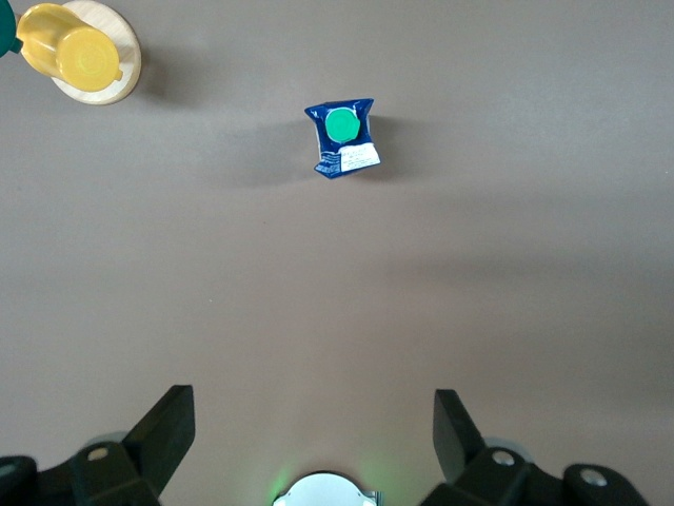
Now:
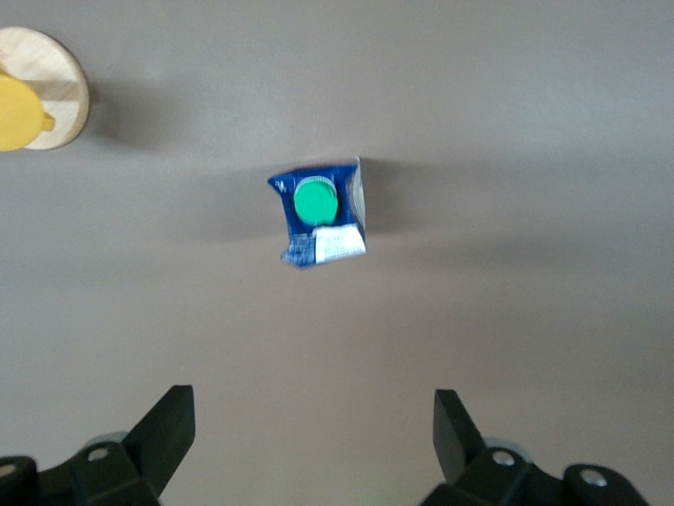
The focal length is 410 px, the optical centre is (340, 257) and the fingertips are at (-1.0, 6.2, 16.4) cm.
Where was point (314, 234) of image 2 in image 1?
[340, 151]
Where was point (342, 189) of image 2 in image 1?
[362, 116]
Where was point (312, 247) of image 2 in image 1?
[338, 161]
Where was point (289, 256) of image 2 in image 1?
[320, 167]
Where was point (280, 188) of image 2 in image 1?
[314, 115]
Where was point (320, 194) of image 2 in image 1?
[346, 117]
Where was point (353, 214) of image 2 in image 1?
[370, 137]
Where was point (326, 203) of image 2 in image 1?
[351, 125]
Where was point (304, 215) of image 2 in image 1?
[333, 135]
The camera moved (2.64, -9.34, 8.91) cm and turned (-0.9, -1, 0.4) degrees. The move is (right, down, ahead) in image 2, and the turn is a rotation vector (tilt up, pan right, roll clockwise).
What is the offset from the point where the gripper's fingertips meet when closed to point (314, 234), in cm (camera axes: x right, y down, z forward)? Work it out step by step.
In image 1: (340, 151)
Lens distortion: small
With the camera's turn undone = (340, 151) rotated by (0.9, 1, -0.4) degrees = (346, 144)
Shift in y = 144 - 234 = -90 px
Pixels from centre = 144 - 257 = -113 px
Depth = (focal length * move down - pixels from centre * move ahead) / shift = (410 * (-9.34) - (-113) * 8.91) / (-90) = (-3829.4 - (-1006.83)) / (-90) = -2822.57 / (-90) = 31.4 cm
Right of the camera = (x - centre x) * depth / focal length = (314 - 340) * 31.4 / 410 = -2.0 cm
Down from the camera = (y - centre y) * depth / focal length = (234 - 257) * 31.4 / 410 = -1.8 cm
From the fingertips = (right, down, depth) - fingertips = (-2.0, -1.8, 31.4) - (-1.0, 6.2, 16.4) = (-1.0, -8.0, 15.0) cm
Between the fingers? no
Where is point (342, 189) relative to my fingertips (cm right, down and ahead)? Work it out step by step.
In image 1: (362, 116)
Lens distortion: small
With the camera's turn undone = (362, 116) rotated by (0.9, 1, -0.4) degrees = (368, 108)
Shift in y = 108 - 189 = -81 px
Pixels from centre = 108 - 257 = -149 px
Depth = (focal length * move down - pixels from centre * move ahead) / shift = (410 * (-9.34) - (-149) * 8.91) / (-81) = (-3829.4 - (-1327.59)) / (-81) = -2501.81 / (-81) = 30.9 cm
Right of the camera = (x - centre x) * depth / focal length = (342 - 340) * 30.9 / 410 = 0.2 cm
Down from the camera = (y - centre y) * depth / focal length = (189 - 257) * 30.9 / 410 = -5.1 cm
From the fingertips = (right, down, depth) - fingertips = (0.2, -5.1, 30.9) - (-1.0, 6.2, 16.4) = (1.2, -11.3, 14.5) cm
Between the fingers? no
